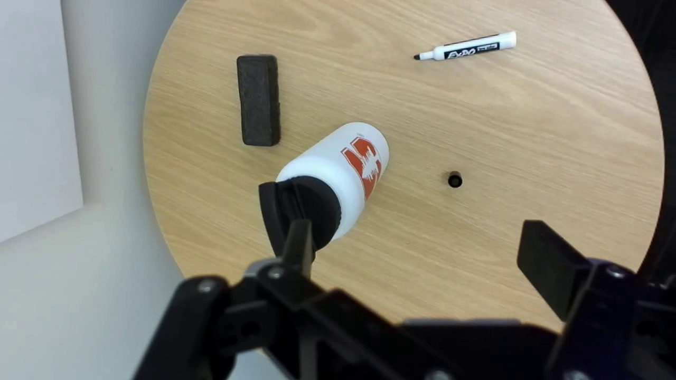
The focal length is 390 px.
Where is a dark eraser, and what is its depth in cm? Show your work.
Position in the image: (257, 100)
Opposite edges: (256, 55), (261, 146)
Size in the image = sqrt((261 - 256)**2 + (146 - 55)**2) = 91 px
Actual size ~ 12.6 cm
Distance = focal length * actual size / size in the image = 390 * 12.6 / 91 = 54.0 cm
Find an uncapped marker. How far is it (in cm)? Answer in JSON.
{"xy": [467, 47], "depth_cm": 46.3}
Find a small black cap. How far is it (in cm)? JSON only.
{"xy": [454, 179], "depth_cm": 51.5}
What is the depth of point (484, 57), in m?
0.477
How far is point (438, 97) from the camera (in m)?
0.506
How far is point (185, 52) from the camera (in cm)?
57.4
